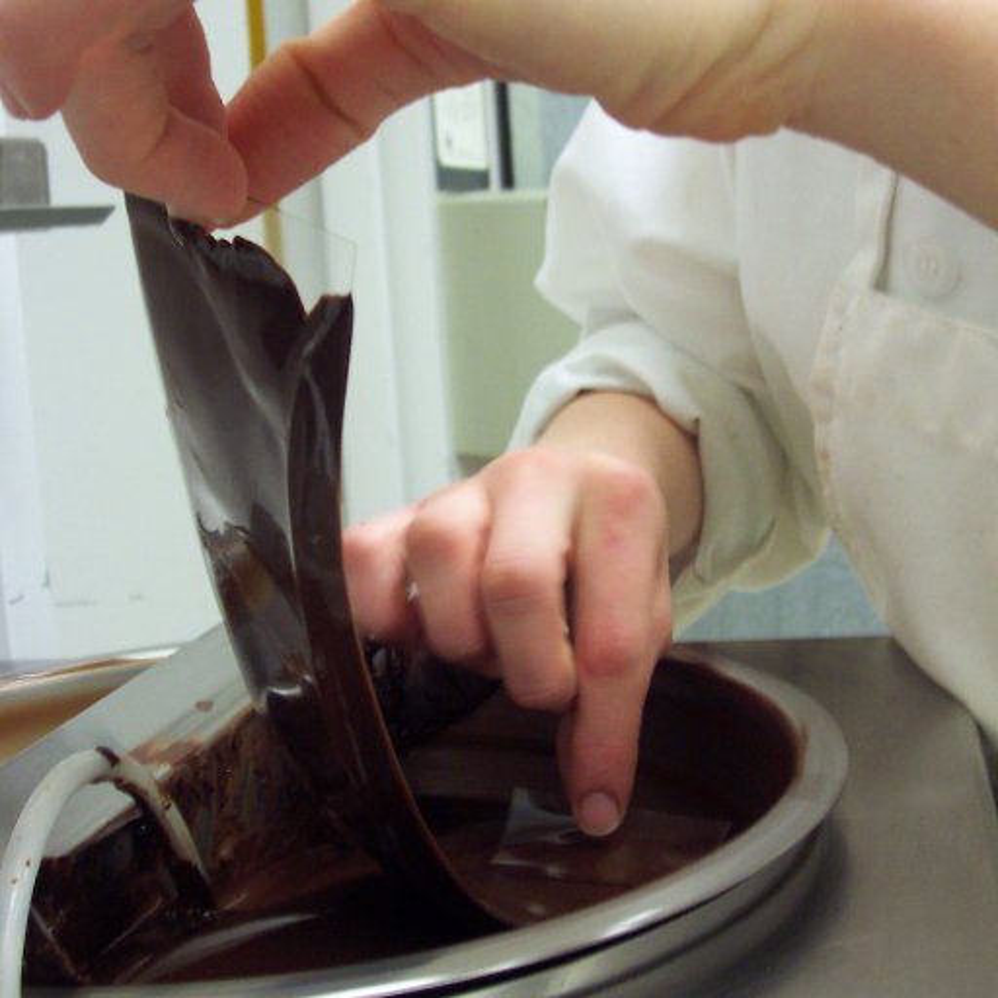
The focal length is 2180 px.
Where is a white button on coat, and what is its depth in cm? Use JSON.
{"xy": [932, 269], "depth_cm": 68.3}
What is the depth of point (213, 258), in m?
0.541
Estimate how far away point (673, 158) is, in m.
0.800
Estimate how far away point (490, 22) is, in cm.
49.7
